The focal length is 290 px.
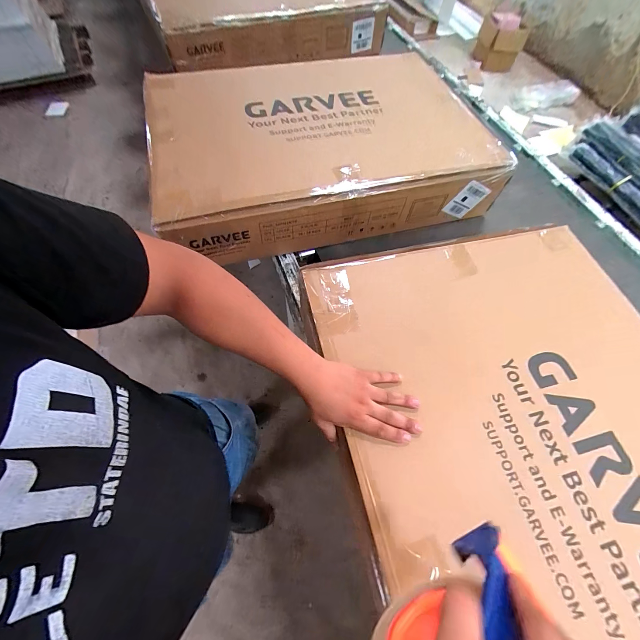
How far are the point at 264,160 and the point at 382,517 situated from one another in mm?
869

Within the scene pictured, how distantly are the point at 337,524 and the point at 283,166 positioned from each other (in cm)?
135.4

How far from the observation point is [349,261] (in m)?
0.563

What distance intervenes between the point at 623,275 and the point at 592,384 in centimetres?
56.9

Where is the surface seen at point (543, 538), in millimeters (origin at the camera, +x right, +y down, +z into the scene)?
(289, 282, 370)

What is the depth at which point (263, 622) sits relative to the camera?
1.026 metres

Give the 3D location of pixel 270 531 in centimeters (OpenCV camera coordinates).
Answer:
(-20.8, 87.6, 118.9)

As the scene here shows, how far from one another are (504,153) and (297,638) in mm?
1684

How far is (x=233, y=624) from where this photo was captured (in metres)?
1.017

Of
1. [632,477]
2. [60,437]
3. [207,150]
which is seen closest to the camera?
[60,437]

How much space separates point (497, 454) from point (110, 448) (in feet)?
1.539

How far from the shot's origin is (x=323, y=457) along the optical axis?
1254mm

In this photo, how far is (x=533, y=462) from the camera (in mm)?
410

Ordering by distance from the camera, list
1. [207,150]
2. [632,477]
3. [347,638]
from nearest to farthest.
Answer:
[632,477] < [207,150] < [347,638]

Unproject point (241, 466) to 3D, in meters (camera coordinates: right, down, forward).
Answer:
(-0.179, 0.334, 0.654)

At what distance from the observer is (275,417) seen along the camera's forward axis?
53.57 inches

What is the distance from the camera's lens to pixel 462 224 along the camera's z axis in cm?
85.4

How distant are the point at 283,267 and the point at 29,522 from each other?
0.658m

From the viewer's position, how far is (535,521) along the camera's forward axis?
1.242ft

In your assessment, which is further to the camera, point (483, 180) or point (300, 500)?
point (300, 500)

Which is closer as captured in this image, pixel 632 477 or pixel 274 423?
pixel 632 477

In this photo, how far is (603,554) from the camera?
1.199 ft

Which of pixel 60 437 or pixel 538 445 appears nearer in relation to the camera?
pixel 60 437
